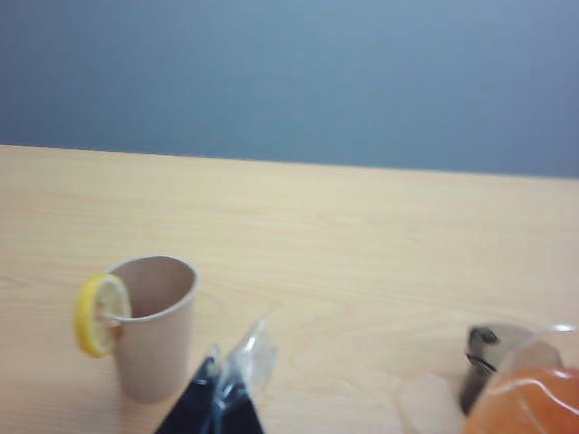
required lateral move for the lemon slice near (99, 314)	left
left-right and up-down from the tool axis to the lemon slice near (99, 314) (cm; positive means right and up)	-9.8, -13.4
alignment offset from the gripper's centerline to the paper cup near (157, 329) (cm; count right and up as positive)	-6.5, -15.7
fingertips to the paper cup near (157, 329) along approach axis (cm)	16.6
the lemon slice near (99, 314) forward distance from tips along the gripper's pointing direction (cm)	15.7
